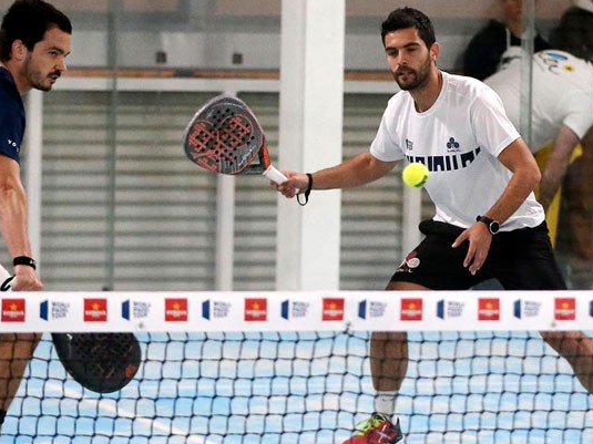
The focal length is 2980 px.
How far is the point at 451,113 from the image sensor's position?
10555mm

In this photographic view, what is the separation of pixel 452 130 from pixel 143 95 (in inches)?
342

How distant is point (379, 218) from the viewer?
1981 cm

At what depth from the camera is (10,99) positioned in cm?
914

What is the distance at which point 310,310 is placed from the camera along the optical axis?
8444mm

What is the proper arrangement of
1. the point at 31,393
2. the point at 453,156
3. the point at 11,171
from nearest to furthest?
the point at 11,171 < the point at 453,156 < the point at 31,393

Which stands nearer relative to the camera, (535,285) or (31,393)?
(535,285)

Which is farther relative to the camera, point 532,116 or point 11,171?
point 532,116

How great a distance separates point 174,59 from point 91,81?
57 cm

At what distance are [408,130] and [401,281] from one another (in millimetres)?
558

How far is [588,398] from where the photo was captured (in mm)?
13251

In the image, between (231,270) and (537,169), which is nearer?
(537,169)

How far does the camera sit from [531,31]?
1910cm

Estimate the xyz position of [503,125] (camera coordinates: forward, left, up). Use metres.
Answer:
(10.31, -0.72, 0.33)

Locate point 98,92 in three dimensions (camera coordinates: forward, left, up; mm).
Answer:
(18960, 1261, 824)

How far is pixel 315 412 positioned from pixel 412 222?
843 cm

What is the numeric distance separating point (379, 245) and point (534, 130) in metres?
1.50

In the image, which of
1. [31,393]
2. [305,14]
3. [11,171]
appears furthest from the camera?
[305,14]

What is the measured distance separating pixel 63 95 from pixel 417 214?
2.60 meters

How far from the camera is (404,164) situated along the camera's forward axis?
19750 mm

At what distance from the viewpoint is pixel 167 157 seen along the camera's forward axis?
19.3 m

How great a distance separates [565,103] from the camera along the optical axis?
1894cm

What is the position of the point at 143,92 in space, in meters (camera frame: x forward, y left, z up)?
(19.02, 0.98, 0.83)
